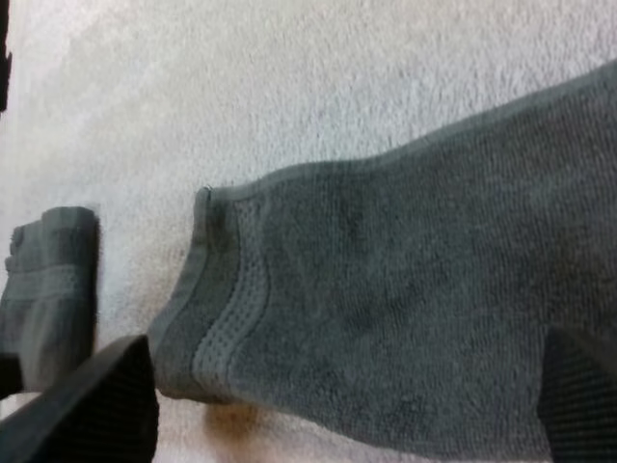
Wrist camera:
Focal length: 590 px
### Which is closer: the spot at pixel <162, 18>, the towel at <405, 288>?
the towel at <405, 288>

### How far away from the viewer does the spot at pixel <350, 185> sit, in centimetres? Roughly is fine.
29 cm

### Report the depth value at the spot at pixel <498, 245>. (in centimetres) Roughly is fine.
24 cm

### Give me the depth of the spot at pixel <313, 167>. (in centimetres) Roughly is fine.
30 cm

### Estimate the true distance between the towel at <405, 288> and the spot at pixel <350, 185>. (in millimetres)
61 mm

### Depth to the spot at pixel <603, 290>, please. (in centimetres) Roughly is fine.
21 cm

